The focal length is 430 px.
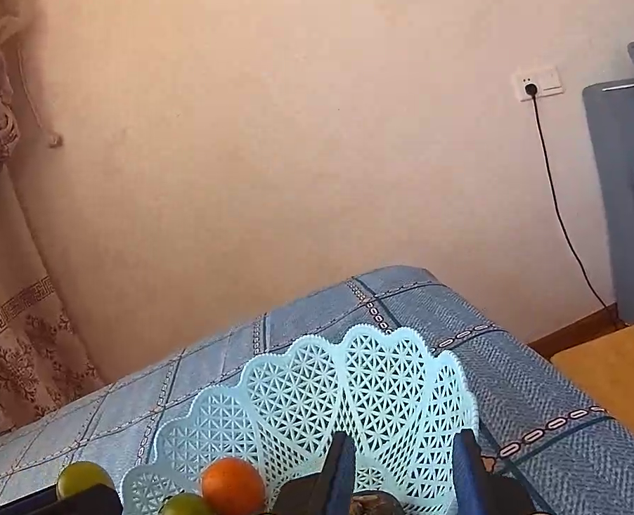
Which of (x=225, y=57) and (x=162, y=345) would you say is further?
(x=162, y=345)

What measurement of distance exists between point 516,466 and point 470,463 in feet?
0.41

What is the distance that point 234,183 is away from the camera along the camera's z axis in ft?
3.82

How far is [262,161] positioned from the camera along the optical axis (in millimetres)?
1161

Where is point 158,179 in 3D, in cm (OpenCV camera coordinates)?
(-44.5, -22.7, 114.3)

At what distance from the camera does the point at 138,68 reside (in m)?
1.07

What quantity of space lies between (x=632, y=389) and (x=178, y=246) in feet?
3.94

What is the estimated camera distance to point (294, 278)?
1.23 meters

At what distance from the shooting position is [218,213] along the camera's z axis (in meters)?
1.18

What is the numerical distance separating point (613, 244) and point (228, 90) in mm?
1331

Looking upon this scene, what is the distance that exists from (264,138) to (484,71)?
2.195 feet

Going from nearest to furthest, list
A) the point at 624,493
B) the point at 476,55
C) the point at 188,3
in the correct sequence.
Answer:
the point at 624,493 → the point at 188,3 → the point at 476,55

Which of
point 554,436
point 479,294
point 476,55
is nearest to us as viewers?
point 554,436

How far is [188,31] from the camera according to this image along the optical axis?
1.06 metres

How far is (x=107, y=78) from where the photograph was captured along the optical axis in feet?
3.49

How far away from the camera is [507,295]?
4.270 ft

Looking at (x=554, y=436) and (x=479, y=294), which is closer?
(x=554, y=436)

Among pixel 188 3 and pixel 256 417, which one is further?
pixel 188 3

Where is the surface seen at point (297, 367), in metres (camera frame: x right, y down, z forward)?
(-0.014, 0.074, 0.291)

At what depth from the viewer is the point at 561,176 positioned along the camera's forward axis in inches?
48.53

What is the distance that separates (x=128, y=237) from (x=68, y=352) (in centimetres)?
38.5

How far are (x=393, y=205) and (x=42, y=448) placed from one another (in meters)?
1.04

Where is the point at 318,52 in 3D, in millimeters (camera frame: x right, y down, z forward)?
(-19, -572, 1113)
